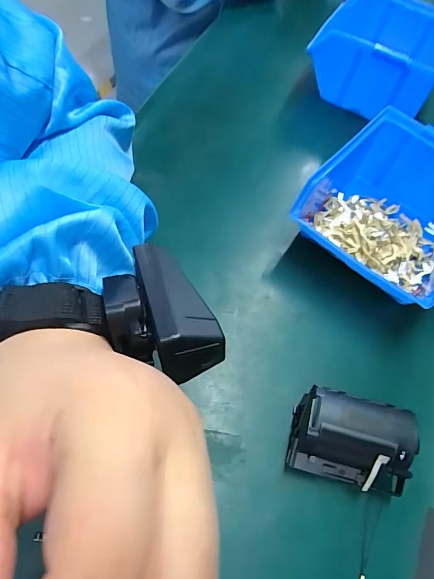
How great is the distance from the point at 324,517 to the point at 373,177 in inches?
11.19

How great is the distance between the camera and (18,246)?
0.162 meters

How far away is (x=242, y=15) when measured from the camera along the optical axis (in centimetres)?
50.3

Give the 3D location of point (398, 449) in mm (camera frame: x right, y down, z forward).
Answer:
(102, 91, 213)

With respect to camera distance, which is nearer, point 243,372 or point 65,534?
point 65,534

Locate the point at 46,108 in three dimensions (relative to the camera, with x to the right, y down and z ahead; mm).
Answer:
(-96, -99, 227)

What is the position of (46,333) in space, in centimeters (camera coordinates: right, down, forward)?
(-6.7, 1.8, 14.9)

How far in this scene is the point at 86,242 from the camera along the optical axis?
18.4cm

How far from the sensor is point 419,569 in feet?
0.700

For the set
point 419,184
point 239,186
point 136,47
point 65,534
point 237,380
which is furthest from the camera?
point 136,47

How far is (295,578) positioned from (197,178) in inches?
12.68

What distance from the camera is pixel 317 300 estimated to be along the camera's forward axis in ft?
1.037

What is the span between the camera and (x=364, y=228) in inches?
12.66

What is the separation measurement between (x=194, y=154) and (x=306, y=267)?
0.156m

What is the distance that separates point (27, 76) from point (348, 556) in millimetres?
320

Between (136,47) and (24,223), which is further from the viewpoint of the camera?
(136,47)

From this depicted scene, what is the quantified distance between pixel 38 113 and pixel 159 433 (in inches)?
7.74

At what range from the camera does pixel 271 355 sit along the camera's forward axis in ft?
0.934

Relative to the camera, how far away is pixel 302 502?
0.756 feet

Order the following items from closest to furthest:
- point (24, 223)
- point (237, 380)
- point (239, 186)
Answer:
point (24, 223)
point (237, 380)
point (239, 186)

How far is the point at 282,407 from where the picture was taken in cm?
25.9

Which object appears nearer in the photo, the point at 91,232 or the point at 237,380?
the point at 91,232

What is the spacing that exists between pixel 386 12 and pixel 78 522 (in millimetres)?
519
